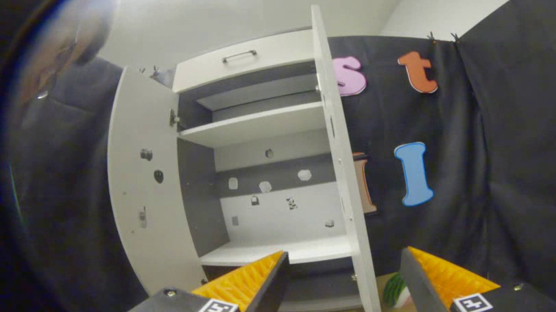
Query: Say the depth of the spot at 465,68. Give it in mm. Number only.
Result: 815
Query: Say the depth of the spot at 436,296. Give it in mm. Number only.
Result: 61
Query: Say the depth of the spot at 233,51. Give it in mm. Number only.
Result: 678
Query: Say the depth of the spot at 398,144. Give it in mm. Number only.
Result: 868
Query: Say the depth of the spot at 343,143. Give it in mm. Number only.
Result: 299
Query: Say the depth of the spot at 509,198. Give it in mm. Number only.
Result: 573
Query: From where this photo was taken, how far away is the spot at 505,213, in mm? Number only.
Result: 583
